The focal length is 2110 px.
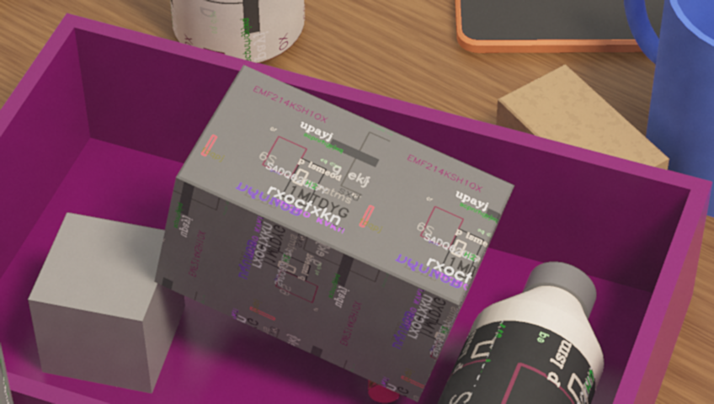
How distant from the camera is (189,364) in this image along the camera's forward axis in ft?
2.999

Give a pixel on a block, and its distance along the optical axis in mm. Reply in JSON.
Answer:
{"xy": [104, 305], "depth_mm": 872}

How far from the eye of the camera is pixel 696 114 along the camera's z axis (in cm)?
93.4

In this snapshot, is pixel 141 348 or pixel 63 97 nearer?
pixel 141 348

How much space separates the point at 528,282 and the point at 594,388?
6.1 centimetres

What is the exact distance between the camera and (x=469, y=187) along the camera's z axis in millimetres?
844

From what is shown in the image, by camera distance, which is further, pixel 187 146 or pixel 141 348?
pixel 187 146

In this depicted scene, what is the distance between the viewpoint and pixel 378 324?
840 mm

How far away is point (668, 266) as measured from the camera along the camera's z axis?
0.855 meters

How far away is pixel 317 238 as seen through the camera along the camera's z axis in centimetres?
81.5

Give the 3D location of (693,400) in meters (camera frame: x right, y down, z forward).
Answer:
(0.144, 0.085, 0.903)

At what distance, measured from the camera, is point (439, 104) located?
1.022 metres

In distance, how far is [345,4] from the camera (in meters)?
1.070

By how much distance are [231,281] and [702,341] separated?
0.705 ft

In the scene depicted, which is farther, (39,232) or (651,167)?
(39,232)

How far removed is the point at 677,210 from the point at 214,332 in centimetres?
20.8

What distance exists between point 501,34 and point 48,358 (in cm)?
28.9

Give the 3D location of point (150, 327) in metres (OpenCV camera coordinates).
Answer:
(-0.086, 0.053, 0.881)
